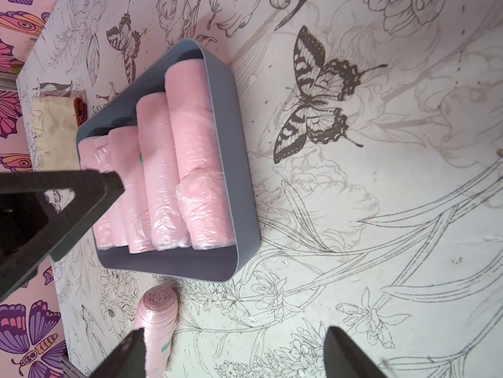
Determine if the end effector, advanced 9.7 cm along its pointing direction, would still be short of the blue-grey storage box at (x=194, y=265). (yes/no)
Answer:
Yes
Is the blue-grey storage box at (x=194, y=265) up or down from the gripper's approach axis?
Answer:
Down
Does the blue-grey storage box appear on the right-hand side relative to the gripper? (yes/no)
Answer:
No
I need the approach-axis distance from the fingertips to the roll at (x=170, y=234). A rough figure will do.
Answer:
14 cm
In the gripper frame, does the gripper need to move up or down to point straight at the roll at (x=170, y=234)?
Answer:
Down
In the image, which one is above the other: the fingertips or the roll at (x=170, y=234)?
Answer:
The roll at (x=170, y=234)
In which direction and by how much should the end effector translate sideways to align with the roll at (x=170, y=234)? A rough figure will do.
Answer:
Left by 6 cm
